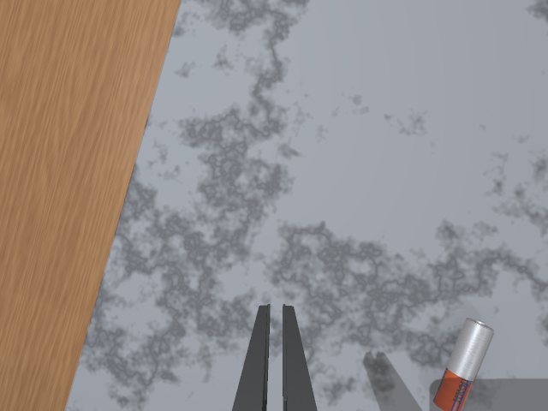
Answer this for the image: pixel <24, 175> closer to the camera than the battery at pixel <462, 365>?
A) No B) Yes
A) No
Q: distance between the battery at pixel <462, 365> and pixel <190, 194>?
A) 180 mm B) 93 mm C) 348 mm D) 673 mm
A) 180 mm
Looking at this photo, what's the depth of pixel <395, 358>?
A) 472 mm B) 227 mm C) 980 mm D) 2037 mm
B) 227 mm
